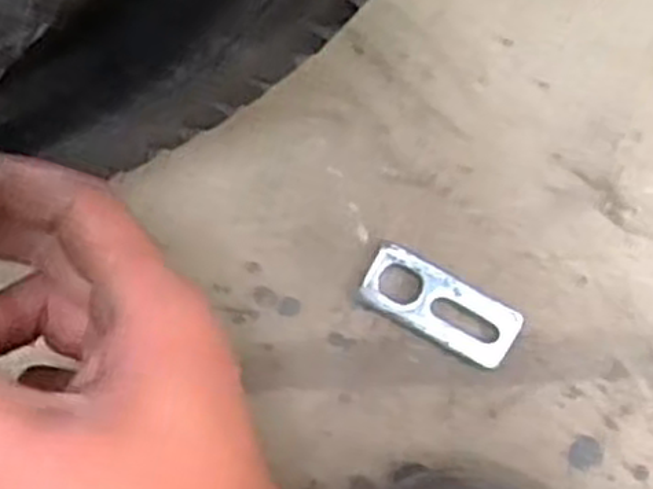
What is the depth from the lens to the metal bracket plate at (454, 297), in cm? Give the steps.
Opposite edges: (367, 266), (512, 347)
Actual span parallel to the image plane ≈ 6.1 cm
Span in pixels = √((512 - 367)² + (347 - 266)²) = 166 px
Focal length ≈ 990 px
Depth = focal length · actual span / span in pixels = 990 · 6.1 / 166 = 36.4 cm
